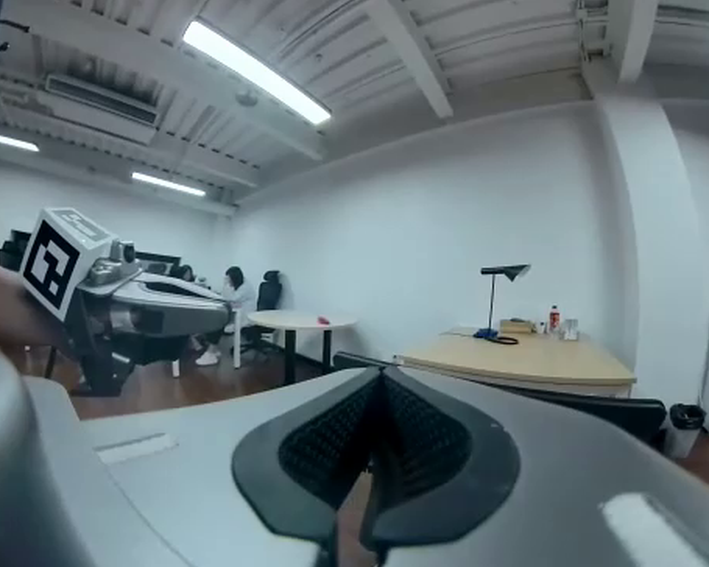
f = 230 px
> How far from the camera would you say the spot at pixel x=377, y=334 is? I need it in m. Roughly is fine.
2.5 m
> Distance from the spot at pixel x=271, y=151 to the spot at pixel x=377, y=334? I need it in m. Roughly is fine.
3.2 m
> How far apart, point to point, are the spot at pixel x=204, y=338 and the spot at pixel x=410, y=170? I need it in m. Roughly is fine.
3.3 m
